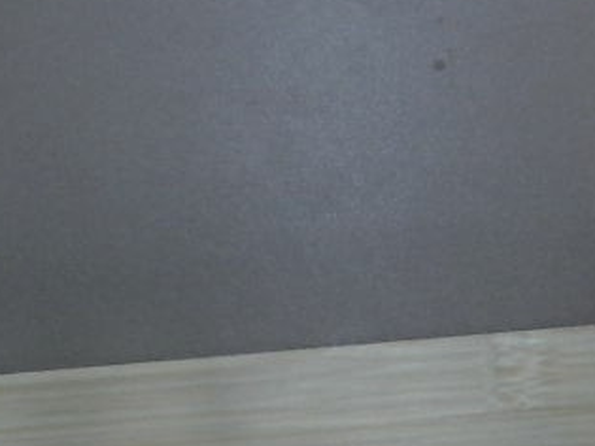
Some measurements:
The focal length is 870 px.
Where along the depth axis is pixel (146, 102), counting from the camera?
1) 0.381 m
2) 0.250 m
2
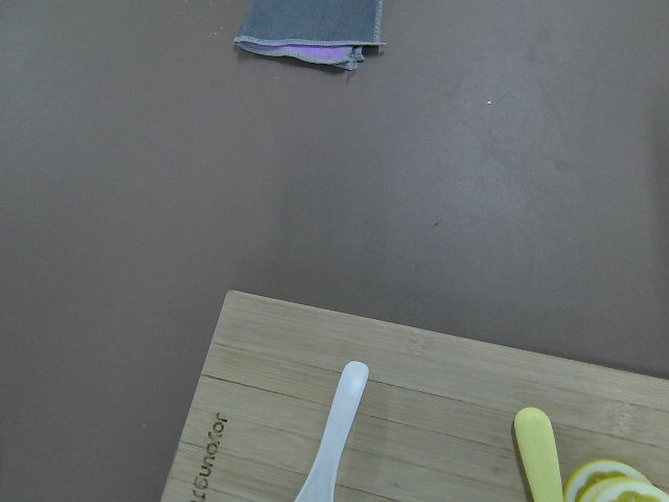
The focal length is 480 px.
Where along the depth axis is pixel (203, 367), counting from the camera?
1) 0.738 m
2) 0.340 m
2
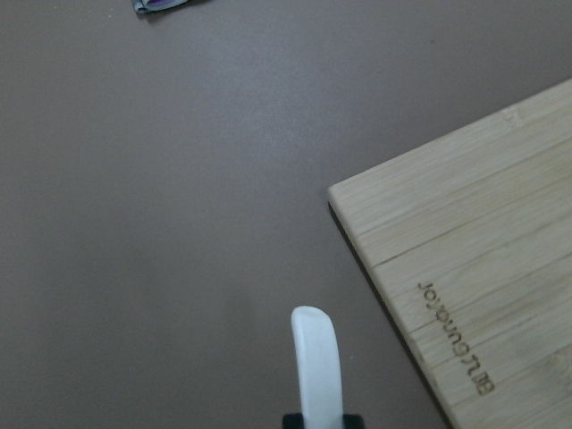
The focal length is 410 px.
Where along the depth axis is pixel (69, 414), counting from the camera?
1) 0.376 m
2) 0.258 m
2
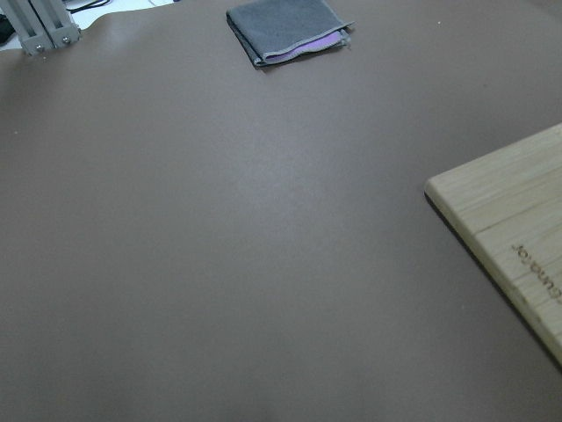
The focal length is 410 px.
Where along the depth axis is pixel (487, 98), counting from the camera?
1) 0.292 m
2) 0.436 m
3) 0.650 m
2
